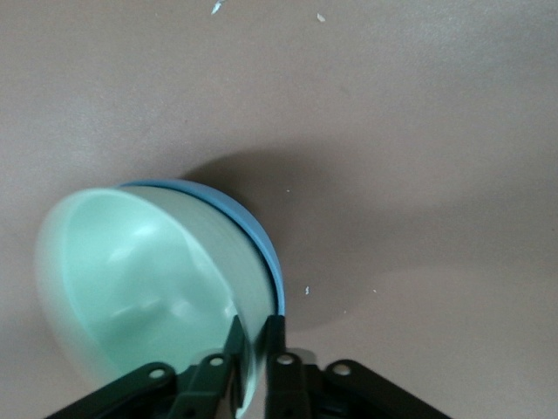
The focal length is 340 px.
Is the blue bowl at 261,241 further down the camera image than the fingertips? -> no
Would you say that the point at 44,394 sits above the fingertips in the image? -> no
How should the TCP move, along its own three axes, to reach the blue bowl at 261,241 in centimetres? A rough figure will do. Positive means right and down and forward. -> (0, -4, 0)
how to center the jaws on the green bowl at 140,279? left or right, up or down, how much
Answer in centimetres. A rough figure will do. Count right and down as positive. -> (-7, -1)
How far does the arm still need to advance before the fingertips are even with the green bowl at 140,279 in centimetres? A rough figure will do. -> 4
